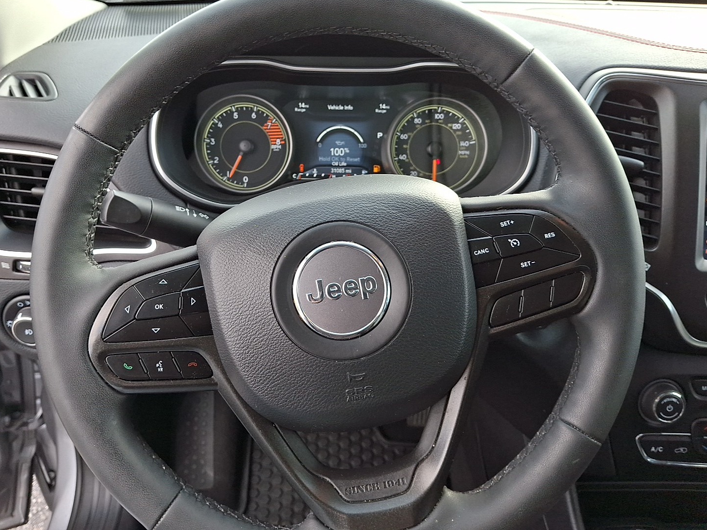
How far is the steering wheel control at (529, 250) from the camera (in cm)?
37.5
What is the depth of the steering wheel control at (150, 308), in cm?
36.1
